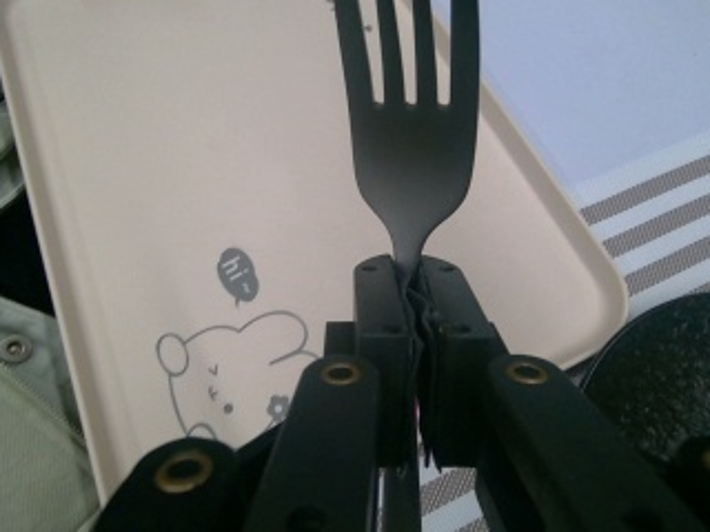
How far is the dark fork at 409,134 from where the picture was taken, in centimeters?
Looks like 9.7 centimeters.
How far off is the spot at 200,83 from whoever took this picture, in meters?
That's 0.303 meters.
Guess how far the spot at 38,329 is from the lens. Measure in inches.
It's about 11.4 inches away.
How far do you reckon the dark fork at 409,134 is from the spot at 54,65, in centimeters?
Estimated: 30.4 centimeters.
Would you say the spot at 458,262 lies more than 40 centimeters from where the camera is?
No.
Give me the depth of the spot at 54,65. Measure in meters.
The spot at 54,65 sits about 0.303 meters away.
